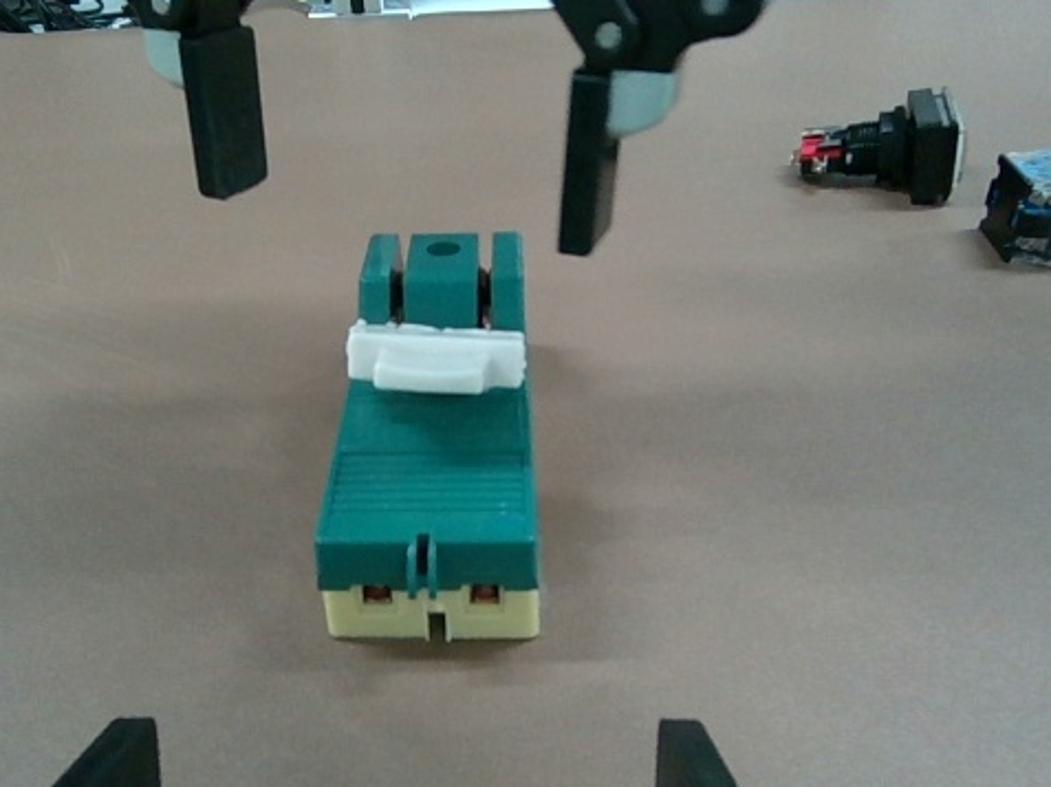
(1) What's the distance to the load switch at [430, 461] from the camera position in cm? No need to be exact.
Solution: 18 cm
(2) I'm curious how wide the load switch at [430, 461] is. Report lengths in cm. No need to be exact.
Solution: 4 cm
